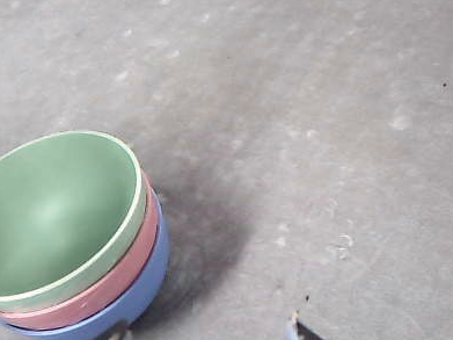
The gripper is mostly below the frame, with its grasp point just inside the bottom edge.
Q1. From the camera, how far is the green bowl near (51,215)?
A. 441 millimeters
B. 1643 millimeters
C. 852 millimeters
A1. A

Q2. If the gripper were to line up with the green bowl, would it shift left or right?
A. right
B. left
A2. B

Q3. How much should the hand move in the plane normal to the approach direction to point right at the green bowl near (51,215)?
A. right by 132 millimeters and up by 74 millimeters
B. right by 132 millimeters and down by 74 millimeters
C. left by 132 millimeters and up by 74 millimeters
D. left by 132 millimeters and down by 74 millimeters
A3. D

